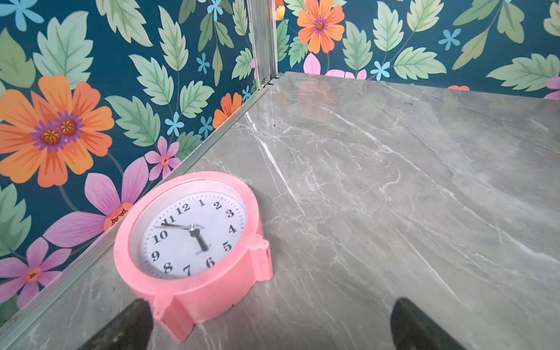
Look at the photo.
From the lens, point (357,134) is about 0.33 m away.
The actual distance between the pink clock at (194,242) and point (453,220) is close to 0.22 m.
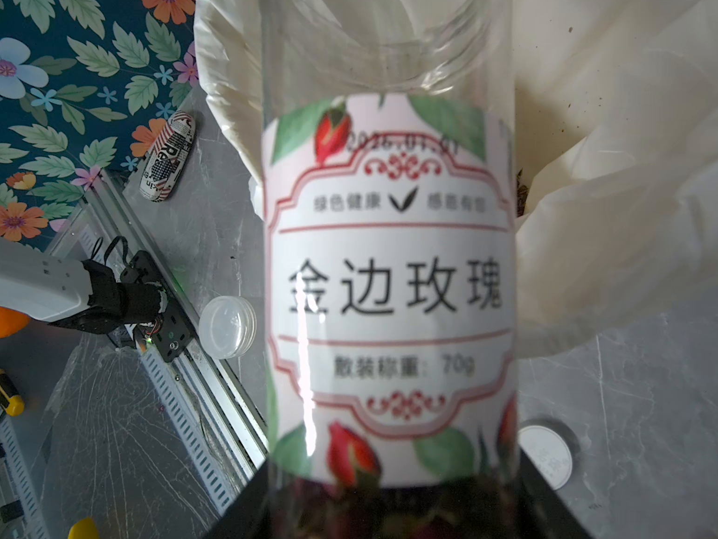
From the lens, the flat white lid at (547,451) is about 0.34 m away.
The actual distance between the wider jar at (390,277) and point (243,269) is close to 0.51 m.
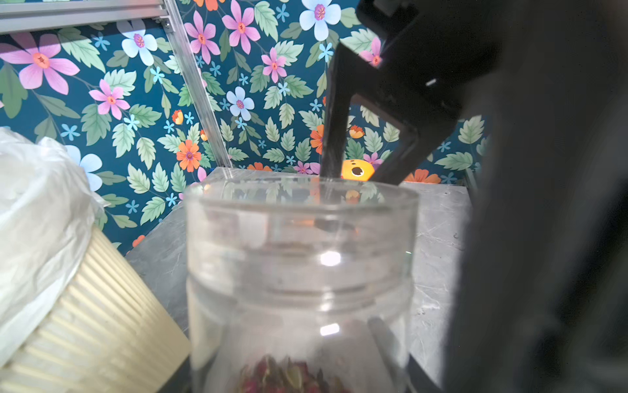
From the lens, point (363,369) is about 0.06 m away.
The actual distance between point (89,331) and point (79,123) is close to 0.45 m.
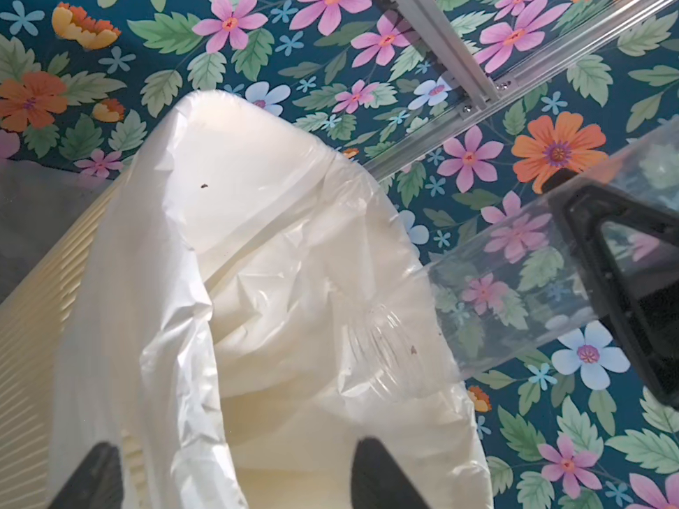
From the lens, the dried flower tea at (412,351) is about 0.36 m away.
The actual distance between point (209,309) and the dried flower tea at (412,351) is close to 0.23 m.
